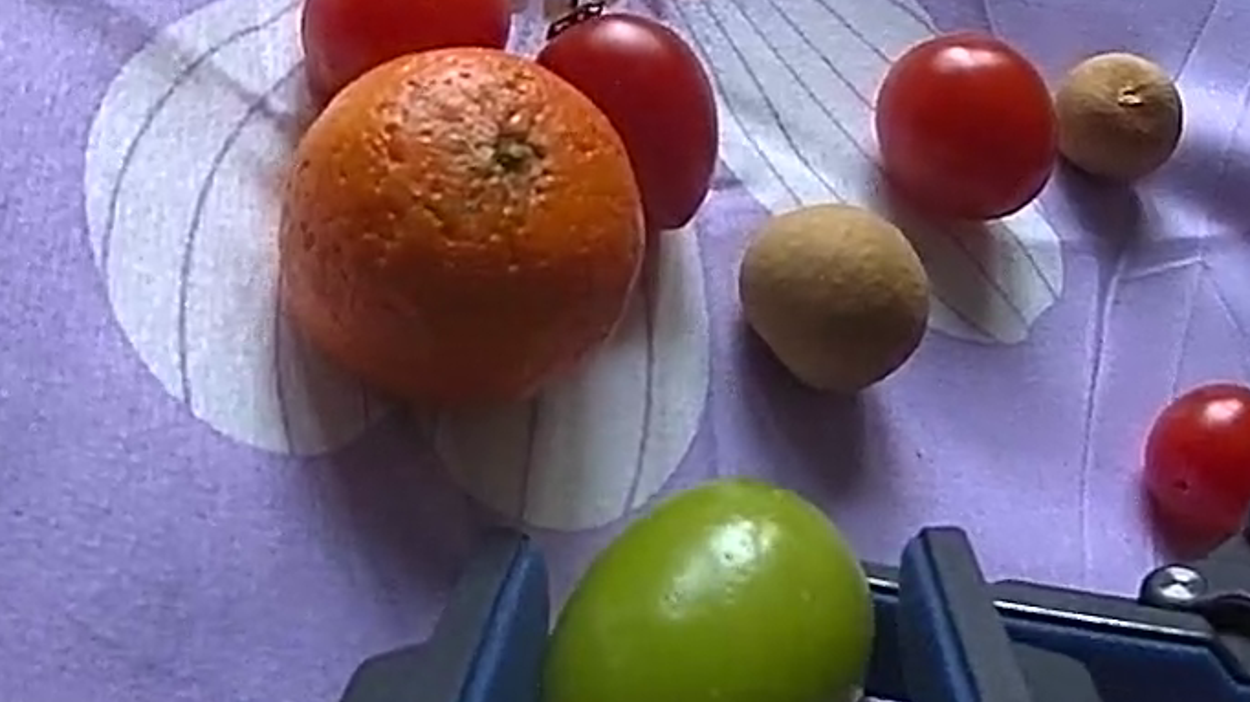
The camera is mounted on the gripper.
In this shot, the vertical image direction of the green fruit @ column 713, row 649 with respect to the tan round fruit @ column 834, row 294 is down.
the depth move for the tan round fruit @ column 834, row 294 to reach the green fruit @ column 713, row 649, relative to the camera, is closer
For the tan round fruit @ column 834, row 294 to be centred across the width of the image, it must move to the left.
